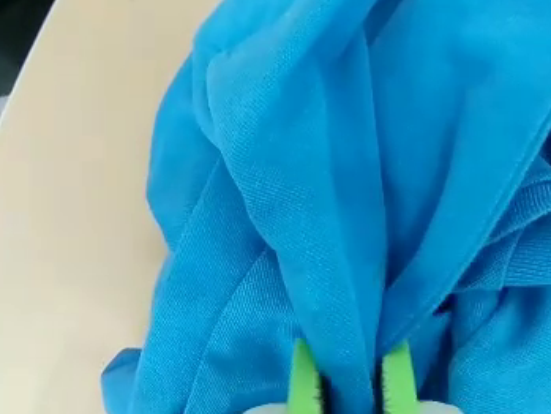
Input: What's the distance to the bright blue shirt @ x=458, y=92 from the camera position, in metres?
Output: Approx. 0.141 metres.
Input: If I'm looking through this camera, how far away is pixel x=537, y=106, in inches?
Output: Approx. 4.8 inches.
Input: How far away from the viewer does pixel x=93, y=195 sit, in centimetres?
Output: Approx. 30.5 centimetres.
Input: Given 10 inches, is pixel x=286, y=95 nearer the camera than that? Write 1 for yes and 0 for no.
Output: 1
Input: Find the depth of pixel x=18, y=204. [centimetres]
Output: Approx. 31.1 centimetres.
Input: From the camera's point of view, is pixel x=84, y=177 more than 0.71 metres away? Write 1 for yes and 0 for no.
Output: 0
